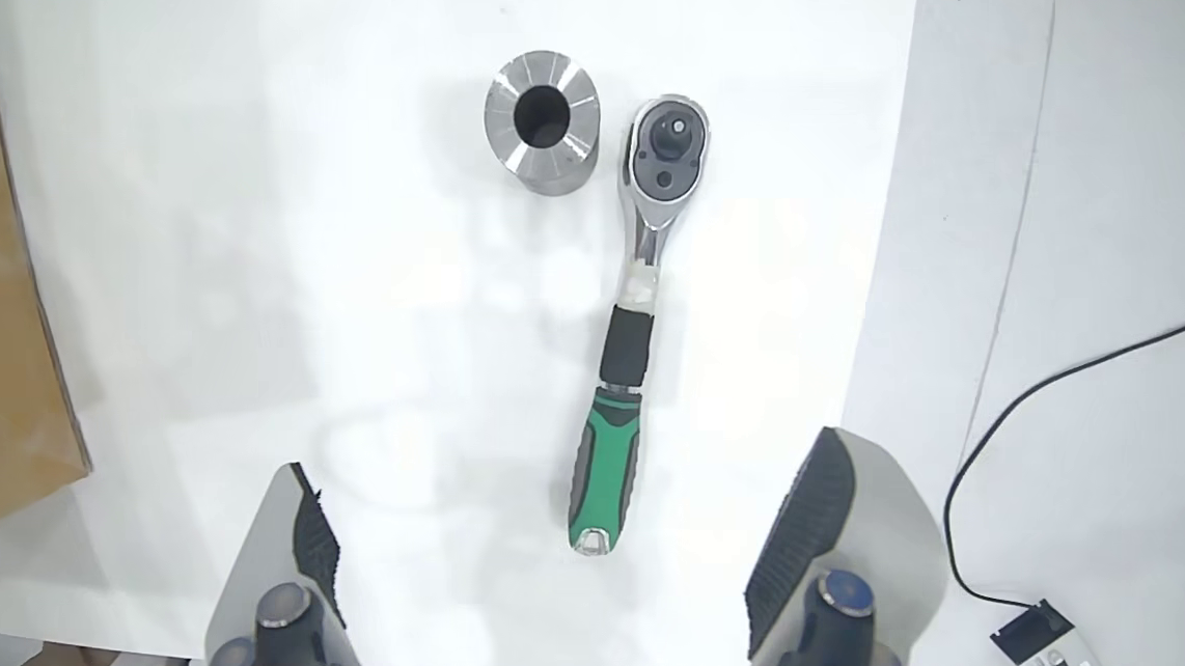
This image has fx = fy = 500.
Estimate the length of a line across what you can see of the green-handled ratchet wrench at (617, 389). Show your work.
True size ≈ 20.3 cm
Endpoints: (585, 553), (676, 95)
Size in the image = √((676 − 585)² + (553 − 95)²) = 467 px
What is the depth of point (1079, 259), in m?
0.731
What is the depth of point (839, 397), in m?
0.239
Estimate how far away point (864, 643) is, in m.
0.069
